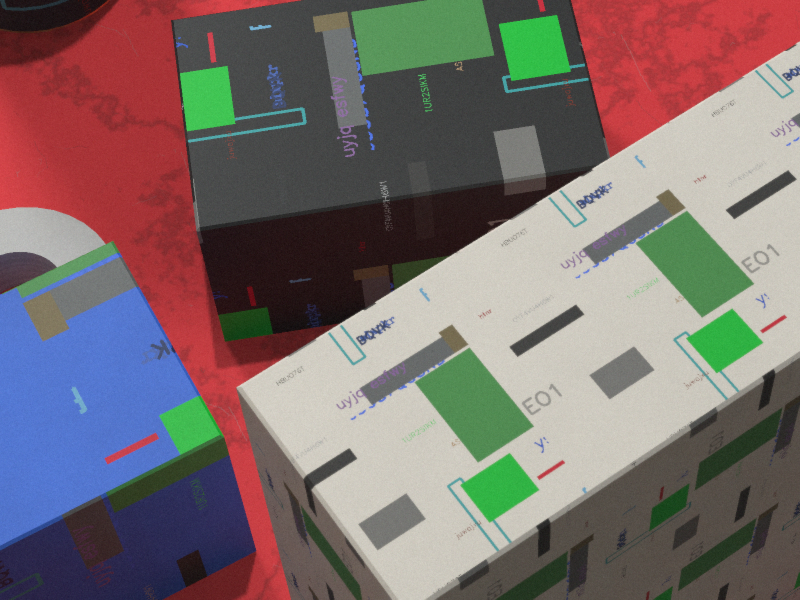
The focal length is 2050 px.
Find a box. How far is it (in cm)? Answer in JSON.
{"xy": [370, 143], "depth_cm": 58.8}
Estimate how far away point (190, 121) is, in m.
0.595
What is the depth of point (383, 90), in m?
0.597
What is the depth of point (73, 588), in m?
0.556
